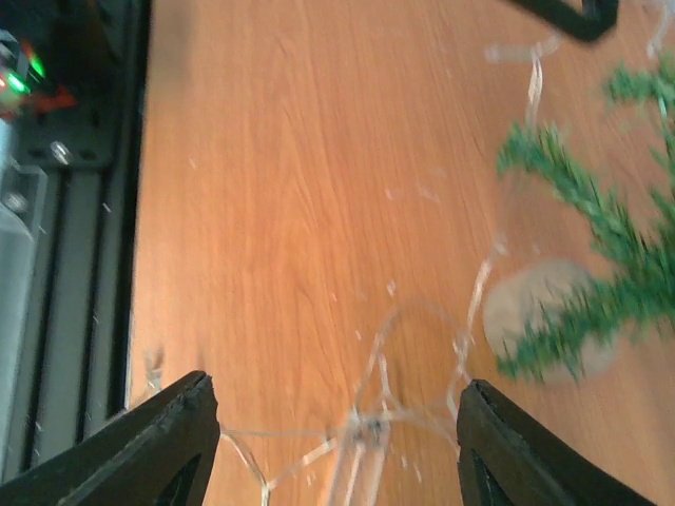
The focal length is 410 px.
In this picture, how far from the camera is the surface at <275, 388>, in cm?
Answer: 30.8 centimetres
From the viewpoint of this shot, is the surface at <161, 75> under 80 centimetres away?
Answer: Yes
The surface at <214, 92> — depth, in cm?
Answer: 38.1 centimetres
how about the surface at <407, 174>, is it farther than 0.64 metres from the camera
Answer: No
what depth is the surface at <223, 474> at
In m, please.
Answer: 0.282 metres
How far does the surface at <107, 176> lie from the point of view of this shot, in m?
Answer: 0.336 metres
